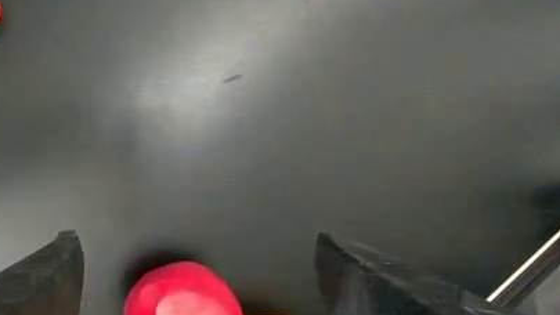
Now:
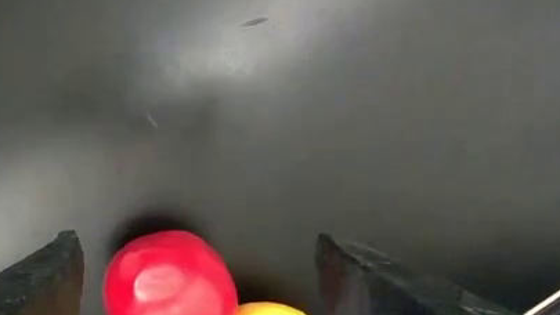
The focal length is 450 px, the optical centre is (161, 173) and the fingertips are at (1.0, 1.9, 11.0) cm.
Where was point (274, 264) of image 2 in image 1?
[271, 282]
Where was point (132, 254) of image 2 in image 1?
[149, 286]
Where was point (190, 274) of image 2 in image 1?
[202, 298]
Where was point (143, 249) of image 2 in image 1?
[158, 280]
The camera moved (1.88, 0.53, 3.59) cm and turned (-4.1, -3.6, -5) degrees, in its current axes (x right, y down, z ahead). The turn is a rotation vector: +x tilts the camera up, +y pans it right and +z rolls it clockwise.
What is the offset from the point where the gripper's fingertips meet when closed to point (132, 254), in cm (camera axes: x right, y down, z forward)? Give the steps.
Same point in image 1: (149, 286)
Lens distortion: small
Corrected for the turn = (149, 286) rotated by (4.1, 3.6, 5) degrees = (169, 252)
Parallax in x = 169 - 132 = 37 px
Pixels from centre = 169 - 161 = 8 px
Depth = (focal length × move right - pixels from centre × move ahead) / parallax = (450 × 1.88 - 8 × 3.59) / 37 = (846 - 28.72) / 37 = 817.28 / 37 = 22.1 cm
Right of the camera = (x - centre x) × depth / focal length = (132 - 161) × 22.1 / 450 = -1.4 cm
Down from the camera = (y - centre y) × depth / focal length = (254 - 173) × 22.1 / 450 = 4.0 cm
From the fingertips = (right, down, depth) - fingertips = (-1.4, 4.0, 22.1) - (1.0, 1.9, 11.0) = (-2.4, 2.1, 11.1) cm
Would closing now pinch that exact spot? no
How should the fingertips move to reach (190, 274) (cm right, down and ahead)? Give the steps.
Same point in image 1: (202, 298)
Lens distortion: small
Corrected for the turn = (202, 298) rotated by (4.1, 3.6, 5) degrees = (220, 269)
Parallax in x = 220 - 190 = 30 px
Pixels from centre = 220 - 161 = 59 px
Depth = (focal length × move right - pixels from centre × move ahead) / parallax = (450 × 1.88 - 59 × 3.59) / 30 = (846 - 211.81) / 30 = 634.19 / 30 = 21.1 cm
Right of the camera = (x - centre x) × depth / focal length = (190 - 161) × 21.1 / 450 = 1.4 cm
Down from the camera = (y - centre y) × depth / focal length = (274 - 173) × 21.1 / 450 = 4.7 cm
From the fingertips = (right, down, depth) - fingertips = (1.4, 4.7, 21.1) - (1.0, 1.9, 11.0) = (0.4, 2.8, 10.1) cm
Would closing now pinch that exact spot? no
